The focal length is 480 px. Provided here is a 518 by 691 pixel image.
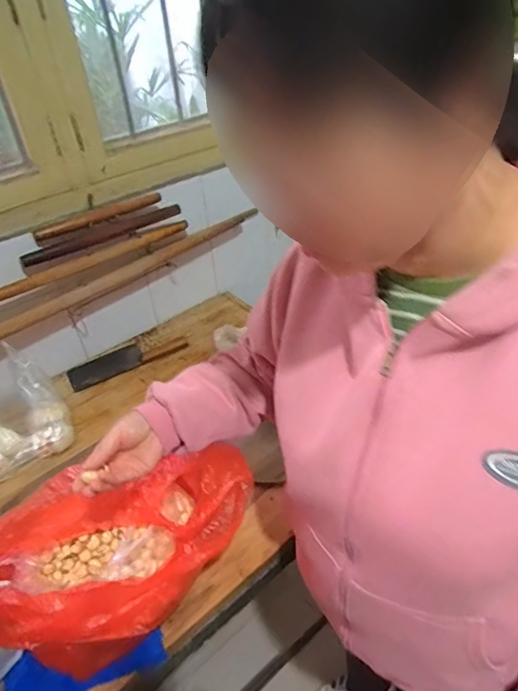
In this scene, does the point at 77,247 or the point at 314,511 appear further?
the point at 77,247

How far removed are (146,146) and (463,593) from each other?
1086 mm

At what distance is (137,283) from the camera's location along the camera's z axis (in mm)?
1193

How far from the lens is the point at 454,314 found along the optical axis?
386mm

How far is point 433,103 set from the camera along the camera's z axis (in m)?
0.33

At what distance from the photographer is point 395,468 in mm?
424

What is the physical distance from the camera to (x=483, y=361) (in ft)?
1.25

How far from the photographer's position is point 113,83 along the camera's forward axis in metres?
1.08

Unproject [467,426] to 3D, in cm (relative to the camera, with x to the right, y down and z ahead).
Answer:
(17.2, 6.7, 38.8)

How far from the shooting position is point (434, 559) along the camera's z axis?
41.6 cm

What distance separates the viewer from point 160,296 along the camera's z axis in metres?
1.27

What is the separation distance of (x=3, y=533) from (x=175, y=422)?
0.26m

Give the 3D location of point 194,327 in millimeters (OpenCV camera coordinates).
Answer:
(-169, -48, 1284)

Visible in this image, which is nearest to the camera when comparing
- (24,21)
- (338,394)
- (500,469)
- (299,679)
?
(500,469)

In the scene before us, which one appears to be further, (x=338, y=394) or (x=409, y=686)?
(x=409, y=686)

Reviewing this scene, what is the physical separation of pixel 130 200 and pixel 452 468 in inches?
37.39

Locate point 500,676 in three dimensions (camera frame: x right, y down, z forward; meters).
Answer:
(0.284, 0.390, 0.545)

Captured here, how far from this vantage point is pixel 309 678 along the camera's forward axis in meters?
1.15

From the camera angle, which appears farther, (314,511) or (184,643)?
(184,643)

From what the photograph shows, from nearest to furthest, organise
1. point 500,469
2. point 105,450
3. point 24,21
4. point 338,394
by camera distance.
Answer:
point 500,469 < point 338,394 < point 105,450 < point 24,21

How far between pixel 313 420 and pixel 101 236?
2.465ft

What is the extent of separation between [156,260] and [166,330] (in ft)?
0.64

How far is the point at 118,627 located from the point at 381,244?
0.56m
